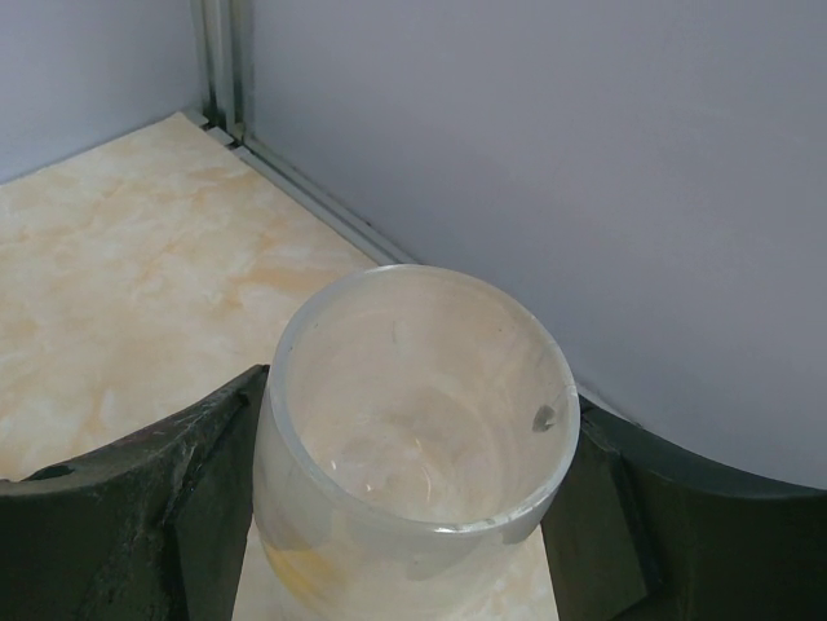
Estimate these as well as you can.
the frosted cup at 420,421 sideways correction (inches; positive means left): -0.2
